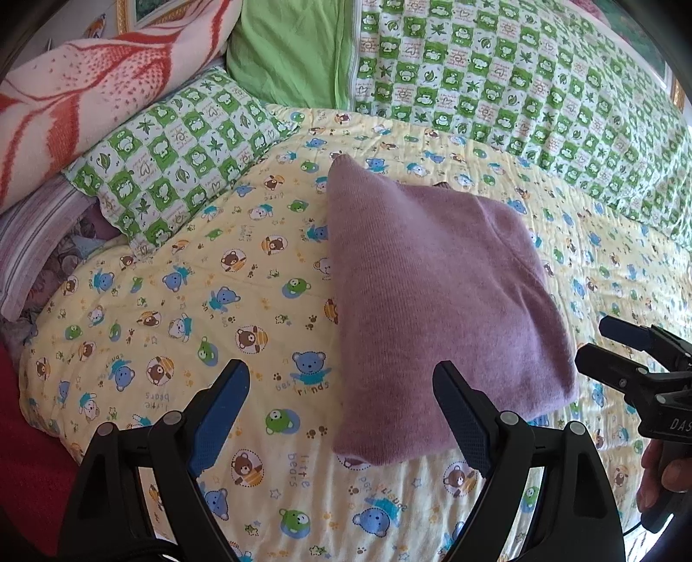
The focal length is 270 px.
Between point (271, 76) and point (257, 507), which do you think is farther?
point (271, 76)

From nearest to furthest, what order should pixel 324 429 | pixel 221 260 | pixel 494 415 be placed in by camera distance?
pixel 494 415
pixel 324 429
pixel 221 260

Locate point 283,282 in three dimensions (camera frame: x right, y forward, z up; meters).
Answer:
(-0.065, 0.293, 0.008)

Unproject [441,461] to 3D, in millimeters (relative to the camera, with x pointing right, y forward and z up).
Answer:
(85, 181, -146)

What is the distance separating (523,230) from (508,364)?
17.2cm

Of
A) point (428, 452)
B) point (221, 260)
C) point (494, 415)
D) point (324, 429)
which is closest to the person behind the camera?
point (494, 415)

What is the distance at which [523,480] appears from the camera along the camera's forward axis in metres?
0.041

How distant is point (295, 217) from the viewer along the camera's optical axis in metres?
0.354

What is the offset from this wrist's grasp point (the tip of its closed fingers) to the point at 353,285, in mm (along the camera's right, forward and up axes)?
(9, 79, 38)

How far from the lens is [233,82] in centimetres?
35.3

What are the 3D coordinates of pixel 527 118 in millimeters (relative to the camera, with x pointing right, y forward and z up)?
(381, 357, 351)

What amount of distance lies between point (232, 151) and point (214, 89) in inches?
5.19

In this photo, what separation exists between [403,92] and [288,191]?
1.061 ft

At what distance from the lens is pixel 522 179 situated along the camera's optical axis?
0.399 metres

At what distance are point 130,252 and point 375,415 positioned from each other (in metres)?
0.388

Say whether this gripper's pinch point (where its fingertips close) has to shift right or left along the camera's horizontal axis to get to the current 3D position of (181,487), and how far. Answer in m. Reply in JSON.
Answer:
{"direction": "left", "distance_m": 0.038}

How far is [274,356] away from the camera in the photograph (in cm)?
24.0

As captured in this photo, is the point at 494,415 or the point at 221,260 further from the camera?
the point at 221,260

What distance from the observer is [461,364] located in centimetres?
17.3

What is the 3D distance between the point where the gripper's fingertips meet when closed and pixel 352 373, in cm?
5.6

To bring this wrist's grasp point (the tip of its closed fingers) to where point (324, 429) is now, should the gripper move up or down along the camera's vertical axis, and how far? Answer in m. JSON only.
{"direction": "down", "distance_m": 0.083}

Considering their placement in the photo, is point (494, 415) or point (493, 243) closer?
point (494, 415)

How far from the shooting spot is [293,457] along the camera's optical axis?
18.4cm

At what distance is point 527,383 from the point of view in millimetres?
177

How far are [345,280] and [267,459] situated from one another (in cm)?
16.6

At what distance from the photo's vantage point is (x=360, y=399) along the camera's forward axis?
165 mm

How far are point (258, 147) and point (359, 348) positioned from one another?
0.403 metres
